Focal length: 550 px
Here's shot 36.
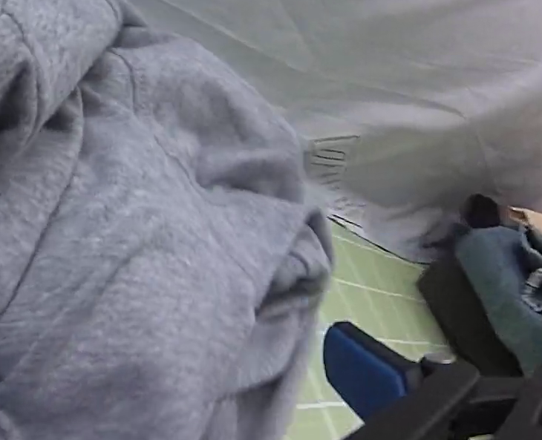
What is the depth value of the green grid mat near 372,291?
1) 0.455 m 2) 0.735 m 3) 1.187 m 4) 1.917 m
1) 0.455 m
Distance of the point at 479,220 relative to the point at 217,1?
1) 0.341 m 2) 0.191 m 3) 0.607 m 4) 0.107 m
1) 0.341 m
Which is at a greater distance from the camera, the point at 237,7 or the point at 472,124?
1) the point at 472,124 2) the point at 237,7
1) the point at 472,124
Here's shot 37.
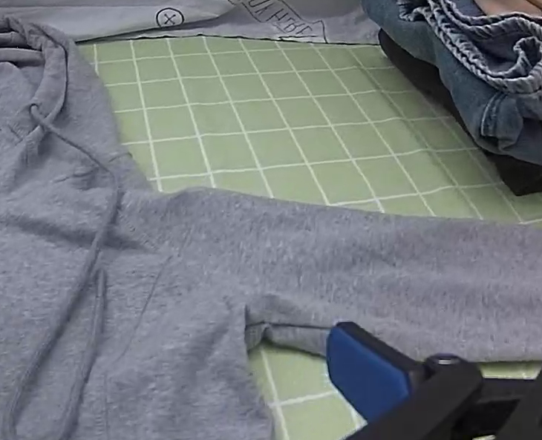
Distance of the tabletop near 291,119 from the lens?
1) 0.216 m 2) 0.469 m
2) 0.469 m
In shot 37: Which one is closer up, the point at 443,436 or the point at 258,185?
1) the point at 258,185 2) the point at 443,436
2) the point at 443,436
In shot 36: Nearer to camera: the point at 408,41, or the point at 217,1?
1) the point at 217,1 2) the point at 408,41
1) the point at 217,1
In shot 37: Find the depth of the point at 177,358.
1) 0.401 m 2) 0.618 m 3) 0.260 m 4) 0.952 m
3) 0.260 m
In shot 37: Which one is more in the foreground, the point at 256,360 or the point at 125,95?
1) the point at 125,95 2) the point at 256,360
2) the point at 256,360
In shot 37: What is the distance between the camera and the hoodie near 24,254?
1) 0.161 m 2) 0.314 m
2) 0.314 m
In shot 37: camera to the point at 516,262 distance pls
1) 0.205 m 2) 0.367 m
2) 0.367 m
